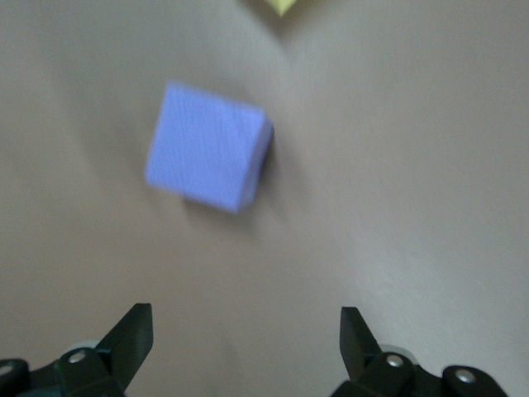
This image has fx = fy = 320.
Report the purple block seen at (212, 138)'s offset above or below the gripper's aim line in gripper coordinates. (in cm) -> It's 9.7 cm up.
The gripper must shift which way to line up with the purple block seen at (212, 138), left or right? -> Should be left.
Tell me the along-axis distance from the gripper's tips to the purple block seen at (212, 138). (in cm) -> Approximately 2.9 cm.
